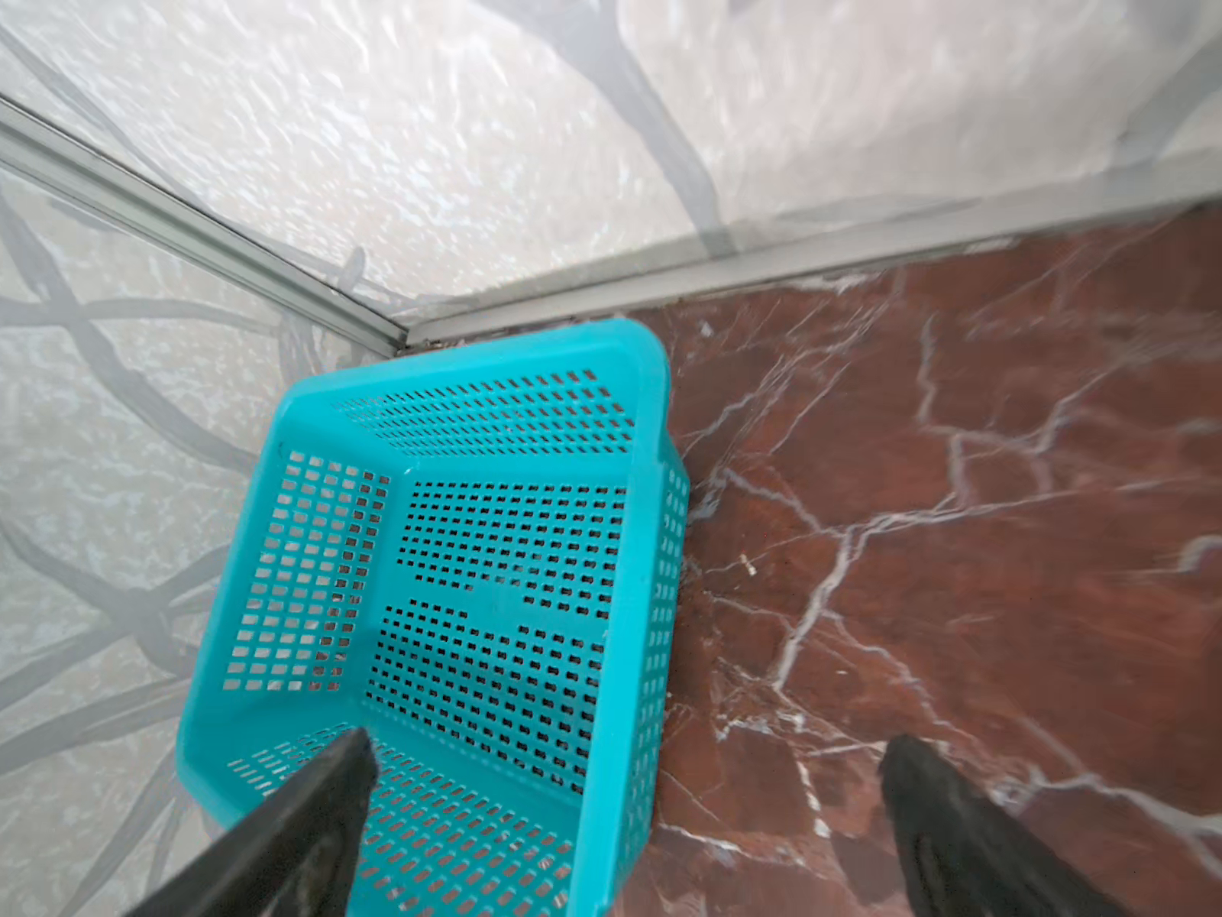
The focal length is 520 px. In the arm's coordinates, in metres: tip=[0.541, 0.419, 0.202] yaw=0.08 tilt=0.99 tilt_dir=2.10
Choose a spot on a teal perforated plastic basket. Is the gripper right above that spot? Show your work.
Teal perforated plastic basket: pixel (447, 594)
Where the gripper would land: (838, 711)
Offset right in the image ≈ -0.264 m
Offset up in the image ≈ 0.072 m
Image right, in the arm's axes = (cos(yaw), sin(yaw)) = (cos(0.08), sin(0.08)) = (0.997, 0.080)
Image up, in the arm's axes = (-sin(yaw), cos(yaw)) = (-0.080, 0.997)
Move = offset right · image right + offset up · image up = -0.264 · (0.997, 0.080) + 0.072 · (-0.080, 0.997) = (-0.269, 0.051) m
New position = tip + move = (0.541, 0.419) + (-0.269, 0.051) = (0.272, 0.470) m
Length of the move = √((-0.269)² + 0.051²) = 0.274 m
Lined up (within 0.02 m)? 0.274 ≥ 0.02, so no
